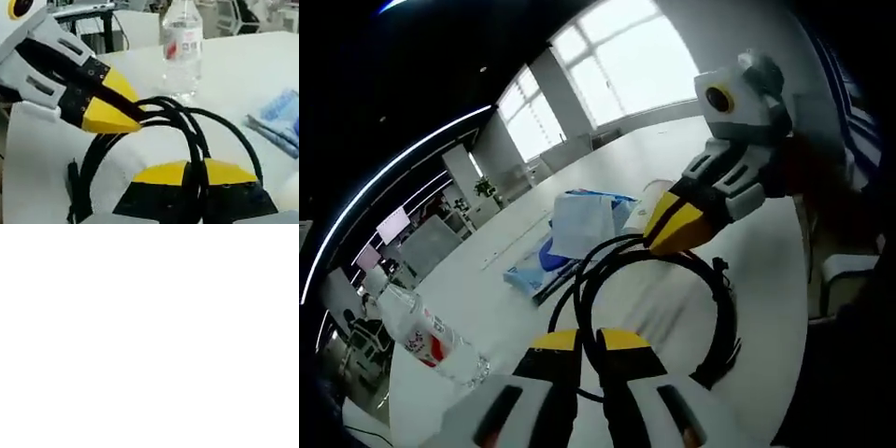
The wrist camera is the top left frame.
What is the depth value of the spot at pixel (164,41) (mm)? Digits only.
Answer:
315
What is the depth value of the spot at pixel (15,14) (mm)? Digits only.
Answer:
128
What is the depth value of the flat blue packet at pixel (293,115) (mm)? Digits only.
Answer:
256
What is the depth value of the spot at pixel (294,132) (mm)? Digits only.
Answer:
229
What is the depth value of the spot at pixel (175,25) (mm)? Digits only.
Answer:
293
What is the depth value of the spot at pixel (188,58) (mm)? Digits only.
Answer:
306
